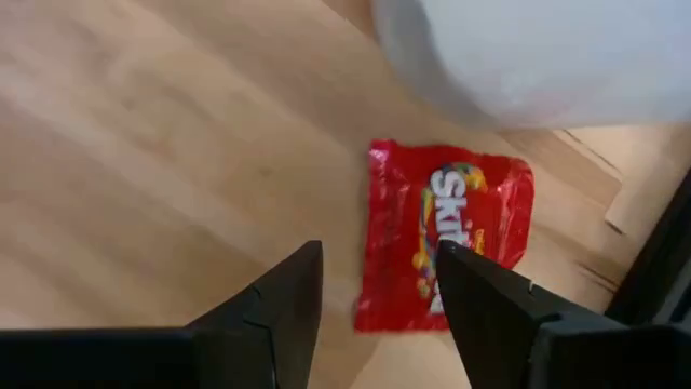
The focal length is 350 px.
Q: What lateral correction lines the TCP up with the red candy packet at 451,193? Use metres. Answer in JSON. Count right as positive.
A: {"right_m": 0.030}
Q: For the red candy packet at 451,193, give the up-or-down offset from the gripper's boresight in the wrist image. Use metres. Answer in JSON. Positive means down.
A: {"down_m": -0.005}
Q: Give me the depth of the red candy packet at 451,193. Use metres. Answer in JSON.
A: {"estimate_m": 0.144}
